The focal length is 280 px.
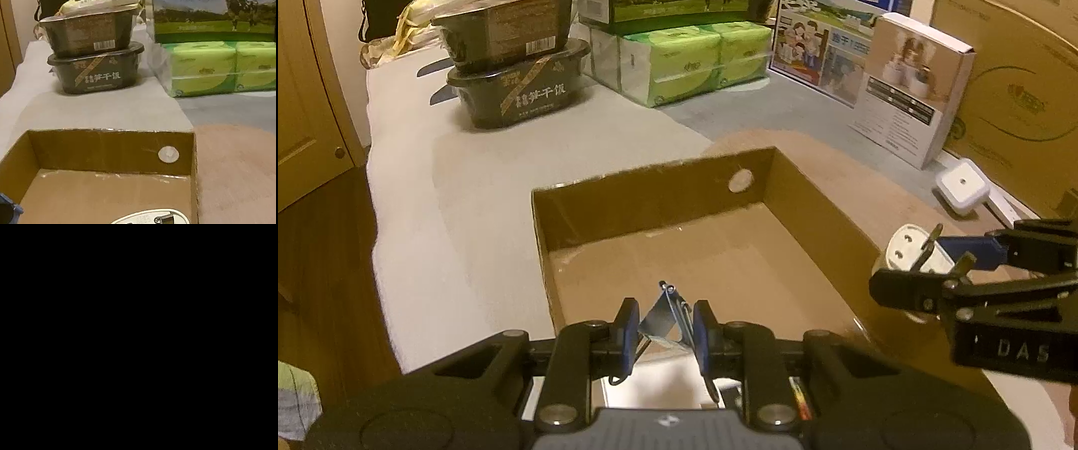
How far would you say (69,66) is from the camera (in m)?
0.569

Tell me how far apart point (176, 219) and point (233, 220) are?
0.568 ft

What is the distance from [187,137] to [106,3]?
968mm

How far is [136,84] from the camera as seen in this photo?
0.621 meters

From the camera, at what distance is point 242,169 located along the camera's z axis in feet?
1.141

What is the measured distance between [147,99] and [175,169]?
230mm

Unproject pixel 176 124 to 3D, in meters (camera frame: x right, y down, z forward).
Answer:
(0.063, 0.020, 0.458)

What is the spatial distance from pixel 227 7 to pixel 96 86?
31.8 cm

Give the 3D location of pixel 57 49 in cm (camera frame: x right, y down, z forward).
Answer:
(-16.8, -13.6, 57.4)

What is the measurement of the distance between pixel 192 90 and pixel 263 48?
17.6cm

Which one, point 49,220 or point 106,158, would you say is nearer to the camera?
point 49,220

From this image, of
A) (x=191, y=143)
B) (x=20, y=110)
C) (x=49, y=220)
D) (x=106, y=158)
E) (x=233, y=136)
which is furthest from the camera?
(x=20, y=110)

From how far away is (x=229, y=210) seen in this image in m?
0.288

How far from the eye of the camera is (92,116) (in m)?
0.507

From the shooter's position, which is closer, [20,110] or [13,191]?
[13,191]

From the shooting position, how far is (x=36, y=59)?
906 millimetres

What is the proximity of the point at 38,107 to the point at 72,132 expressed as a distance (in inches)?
10.64

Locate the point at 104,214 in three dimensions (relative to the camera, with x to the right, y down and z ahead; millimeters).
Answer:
(-37, 112, 295)

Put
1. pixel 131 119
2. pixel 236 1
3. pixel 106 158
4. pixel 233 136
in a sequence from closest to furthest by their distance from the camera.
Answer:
1. pixel 106 158
2. pixel 233 136
3. pixel 131 119
4. pixel 236 1

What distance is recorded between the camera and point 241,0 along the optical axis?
52.9 centimetres

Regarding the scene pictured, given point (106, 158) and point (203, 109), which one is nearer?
point (106, 158)

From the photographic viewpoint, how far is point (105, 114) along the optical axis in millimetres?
511

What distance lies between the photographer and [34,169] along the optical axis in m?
0.355
